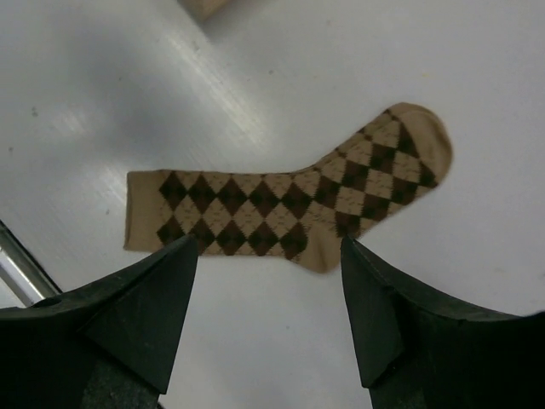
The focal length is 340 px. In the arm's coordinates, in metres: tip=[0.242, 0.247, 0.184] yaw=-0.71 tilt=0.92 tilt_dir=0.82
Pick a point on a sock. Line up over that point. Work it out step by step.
Sock: pixel (295, 216)
Where the gripper would land: (265, 229)
Error right in the image ≈ 0.029 m
Error up in the image ≈ 0.013 m
Image right, in the arm's axes = (cos(yaw), sin(yaw)) = (cos(-0.71), sin(-0.71)) = (0.758, -0.652)
Image up, in the arm's axes = (-sin(yaw), cos(yaw)) = (0.652, 0.758)
Move = error right × image right + error up × image up = 0.029 × (0.758, -0.652) + 0.013 × (0.652, 0.758) = (0.030, -0.009) m
Target = tip + move = (0.242, 0.247) + (0.030, -0.009) = (0.272, 0.238) m
Distance to move = √(0.030² + (-0.009)²) = 0.031 m
Lined up before moving (within 0.02 m)? 0.031 ≥ 0.02, so no
